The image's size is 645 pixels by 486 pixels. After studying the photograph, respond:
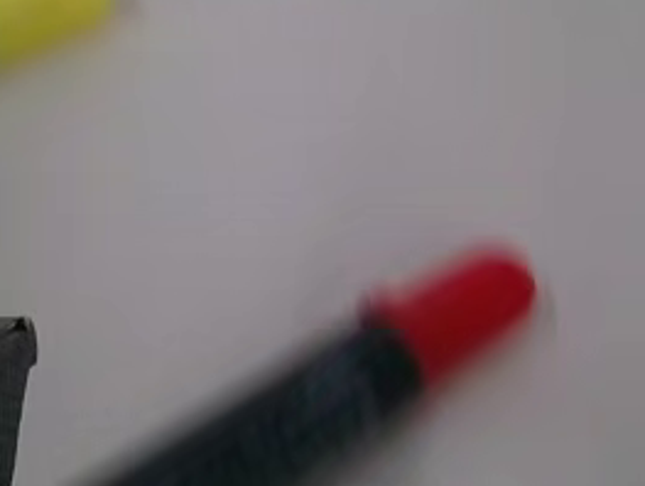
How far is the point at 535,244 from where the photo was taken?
187mm

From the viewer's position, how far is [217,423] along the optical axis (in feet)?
0.497

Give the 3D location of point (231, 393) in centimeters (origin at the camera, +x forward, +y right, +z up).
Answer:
(16.2, -1.5, -2.5)

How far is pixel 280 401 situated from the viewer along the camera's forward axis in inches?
6.11

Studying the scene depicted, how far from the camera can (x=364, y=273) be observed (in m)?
0.181

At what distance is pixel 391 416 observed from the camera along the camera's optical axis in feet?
0.527

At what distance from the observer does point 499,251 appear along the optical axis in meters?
0.182

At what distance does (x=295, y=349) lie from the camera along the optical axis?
0.548 feet

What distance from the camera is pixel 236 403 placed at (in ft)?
0.507

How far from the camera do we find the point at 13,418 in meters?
0.091
